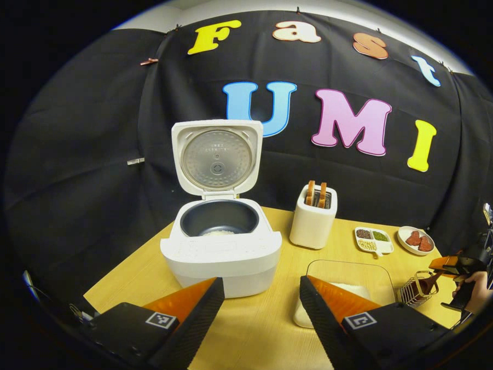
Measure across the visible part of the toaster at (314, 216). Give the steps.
Actual span ≈ 12.2 cm
Opposite edges: (294, 212), (334, 221)
Apparent span = √((334 − 294)² + (221 − 212)²) = 41 px
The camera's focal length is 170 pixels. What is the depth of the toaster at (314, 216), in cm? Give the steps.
Depth = focal length × actual span / apparent span = 170 × 12.2 / 41 = 50.6 cm
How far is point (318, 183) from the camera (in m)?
0.749
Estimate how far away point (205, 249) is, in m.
0.265
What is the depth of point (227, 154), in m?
0.456
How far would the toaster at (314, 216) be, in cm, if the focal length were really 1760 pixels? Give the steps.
Depth = focal length × actual span / apparent span = 1760 × 12.2 / 41 = 523.7 cm
